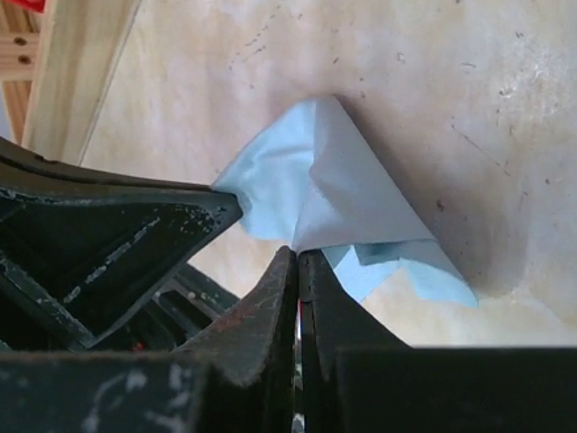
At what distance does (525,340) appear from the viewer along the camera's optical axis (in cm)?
15.2

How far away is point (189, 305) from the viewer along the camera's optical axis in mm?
378

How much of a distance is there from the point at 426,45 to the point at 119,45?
274mm

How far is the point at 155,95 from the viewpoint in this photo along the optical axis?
34.1cm

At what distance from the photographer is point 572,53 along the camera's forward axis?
0.408 feet

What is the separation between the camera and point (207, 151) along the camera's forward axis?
0.295 metres

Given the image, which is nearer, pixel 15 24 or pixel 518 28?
pixel 518 28

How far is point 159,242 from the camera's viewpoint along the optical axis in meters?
0.218

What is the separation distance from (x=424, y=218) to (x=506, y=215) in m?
0.032

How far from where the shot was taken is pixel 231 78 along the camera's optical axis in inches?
10.22

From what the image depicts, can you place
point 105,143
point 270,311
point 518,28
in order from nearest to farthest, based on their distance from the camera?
point 270,311
point 518,28
point 105,143

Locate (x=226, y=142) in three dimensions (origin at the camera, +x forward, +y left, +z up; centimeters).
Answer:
(27.6, 3.3, 4.0)

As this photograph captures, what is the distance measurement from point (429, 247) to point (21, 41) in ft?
1.668

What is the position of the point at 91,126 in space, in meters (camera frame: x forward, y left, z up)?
(0.456, 0.173, 0.079)

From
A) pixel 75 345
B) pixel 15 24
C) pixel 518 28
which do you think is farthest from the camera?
pixel 15 24

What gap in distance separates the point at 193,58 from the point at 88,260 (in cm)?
13.6

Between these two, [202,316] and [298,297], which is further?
[202,316]

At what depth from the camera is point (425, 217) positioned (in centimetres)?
17.4

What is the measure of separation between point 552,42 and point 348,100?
0.081 meters

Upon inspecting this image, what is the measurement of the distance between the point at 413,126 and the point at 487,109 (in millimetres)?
29

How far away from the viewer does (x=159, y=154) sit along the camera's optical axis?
1.158 feet

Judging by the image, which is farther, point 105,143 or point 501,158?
point 105,143

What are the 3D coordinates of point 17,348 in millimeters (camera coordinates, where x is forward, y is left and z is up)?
(188, 95, -46)
